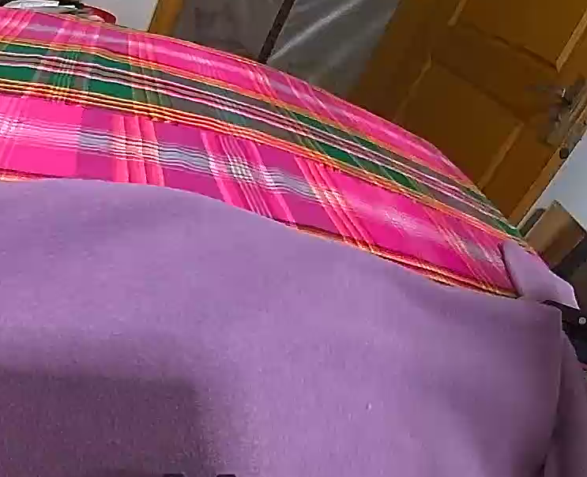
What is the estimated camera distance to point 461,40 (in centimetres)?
133.0

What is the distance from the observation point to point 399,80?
159.9 centimetres

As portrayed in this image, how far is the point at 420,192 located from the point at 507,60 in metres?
0.90

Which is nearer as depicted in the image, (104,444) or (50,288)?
(104,444)

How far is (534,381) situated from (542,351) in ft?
0.05

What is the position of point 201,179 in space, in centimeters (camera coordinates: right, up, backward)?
(-5.1, 3.5, -27.6)

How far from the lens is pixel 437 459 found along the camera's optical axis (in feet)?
0.54

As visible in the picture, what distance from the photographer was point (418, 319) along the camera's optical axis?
207 mm

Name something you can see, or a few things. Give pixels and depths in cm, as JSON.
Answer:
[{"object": "purple fleece garment", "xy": [65, 313], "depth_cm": 13.1}, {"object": "plaid-covered bed", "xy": [129, 114], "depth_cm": 30.9}]

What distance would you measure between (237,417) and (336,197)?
234mm

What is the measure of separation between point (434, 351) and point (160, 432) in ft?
0.41

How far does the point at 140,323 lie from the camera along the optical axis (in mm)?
143

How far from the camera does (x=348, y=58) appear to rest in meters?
1.82

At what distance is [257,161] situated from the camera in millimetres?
334

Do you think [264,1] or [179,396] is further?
[264,1]

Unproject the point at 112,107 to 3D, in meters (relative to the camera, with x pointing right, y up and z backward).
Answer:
(-0.118, 0.096, -0.311)

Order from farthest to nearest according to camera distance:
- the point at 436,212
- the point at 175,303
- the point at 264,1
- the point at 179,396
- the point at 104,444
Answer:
the point at 264,1, the point at 436,212, the point at 175,303, the point at 179,396, the point at 104,444

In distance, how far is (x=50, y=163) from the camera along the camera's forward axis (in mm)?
223
